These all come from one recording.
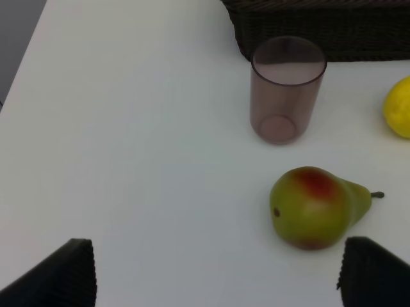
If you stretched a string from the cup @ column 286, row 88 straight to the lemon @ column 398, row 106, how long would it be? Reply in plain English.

Roughly 5.2 in in a straight line.

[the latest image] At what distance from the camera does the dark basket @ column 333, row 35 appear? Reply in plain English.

Estimated at 18.0 in.

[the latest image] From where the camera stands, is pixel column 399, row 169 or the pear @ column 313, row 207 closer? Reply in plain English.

The pear @ column 313, row 207.

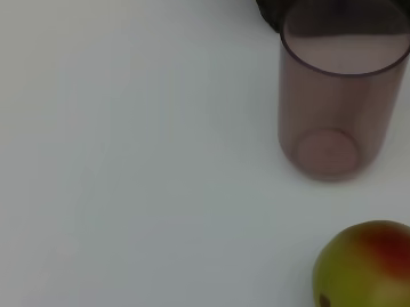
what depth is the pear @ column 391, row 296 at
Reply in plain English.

About 10.7 in from the camera.

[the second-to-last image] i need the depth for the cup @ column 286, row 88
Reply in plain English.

I'd say 13.7 in.

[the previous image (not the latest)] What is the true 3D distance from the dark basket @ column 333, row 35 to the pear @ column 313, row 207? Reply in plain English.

9.3 in or so.

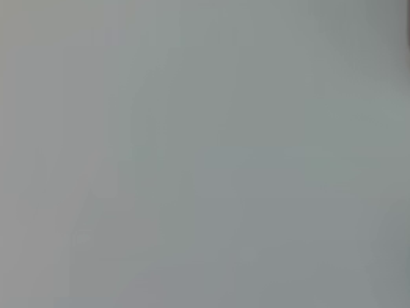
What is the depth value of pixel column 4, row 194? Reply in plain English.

About 14.4 in.

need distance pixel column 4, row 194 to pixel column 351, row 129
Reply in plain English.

5.2 in

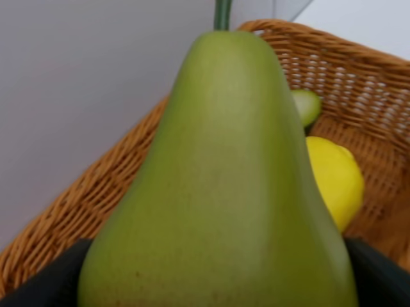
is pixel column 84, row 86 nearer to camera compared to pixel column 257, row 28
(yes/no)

Yes

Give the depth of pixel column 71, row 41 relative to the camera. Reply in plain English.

It's roughly 11.1 in from the lens.

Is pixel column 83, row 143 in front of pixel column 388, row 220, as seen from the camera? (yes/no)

No

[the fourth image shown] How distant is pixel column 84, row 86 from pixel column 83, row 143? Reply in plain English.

The distance is about 2.1 in.

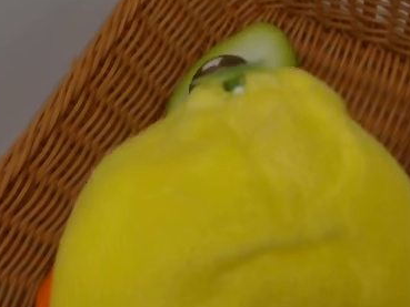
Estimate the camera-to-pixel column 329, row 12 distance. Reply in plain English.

I'd say 15.5 in.

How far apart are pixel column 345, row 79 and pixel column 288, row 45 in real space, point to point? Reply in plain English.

1.5 in

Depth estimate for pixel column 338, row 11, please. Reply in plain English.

15.3 in, roughly.

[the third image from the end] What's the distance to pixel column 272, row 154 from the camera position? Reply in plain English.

That's 14.2 in.

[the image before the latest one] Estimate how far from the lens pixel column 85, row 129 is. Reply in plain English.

The camera is 13.0 in from pixel column 85, row 129.

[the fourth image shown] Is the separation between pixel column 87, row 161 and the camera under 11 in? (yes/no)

No

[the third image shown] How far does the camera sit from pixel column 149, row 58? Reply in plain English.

15.3 in or so.

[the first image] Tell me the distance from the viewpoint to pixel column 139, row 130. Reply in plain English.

The depth is 17.5 in.

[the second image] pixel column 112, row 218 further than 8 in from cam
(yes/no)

Yes

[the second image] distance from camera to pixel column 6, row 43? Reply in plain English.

Around 17.3 in.

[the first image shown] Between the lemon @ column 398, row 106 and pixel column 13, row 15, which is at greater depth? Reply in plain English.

Pixel column 13, row 15 lies farther out.

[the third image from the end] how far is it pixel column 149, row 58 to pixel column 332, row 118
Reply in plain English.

About 3.1 in apart.

